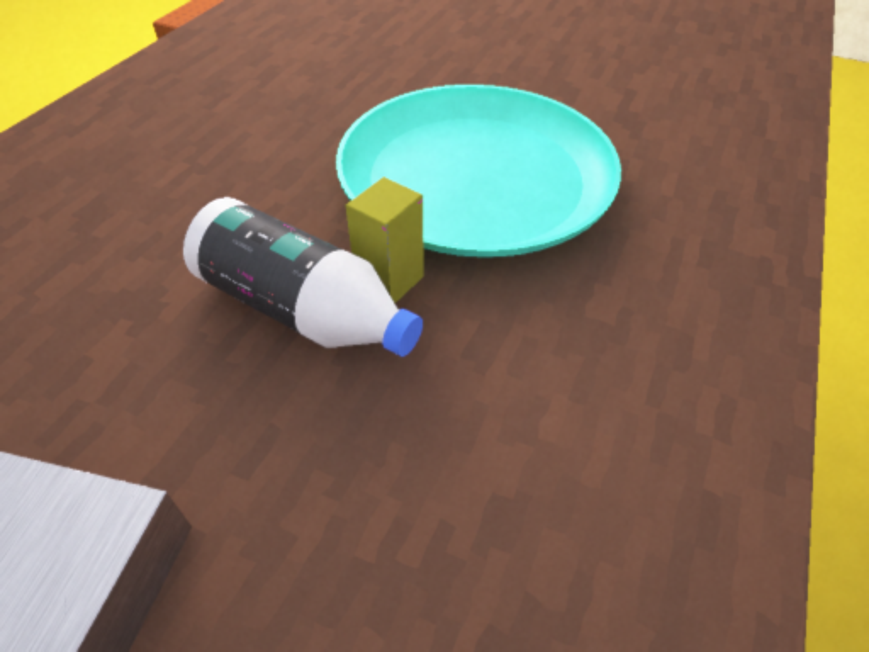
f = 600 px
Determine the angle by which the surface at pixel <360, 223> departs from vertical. 1 degree
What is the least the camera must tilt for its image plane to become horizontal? 41 degrees
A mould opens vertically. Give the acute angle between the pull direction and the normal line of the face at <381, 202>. 0 degrees
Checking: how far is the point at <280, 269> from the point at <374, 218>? 0.07 m
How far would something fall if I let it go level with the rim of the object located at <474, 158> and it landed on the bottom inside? 0.02 m
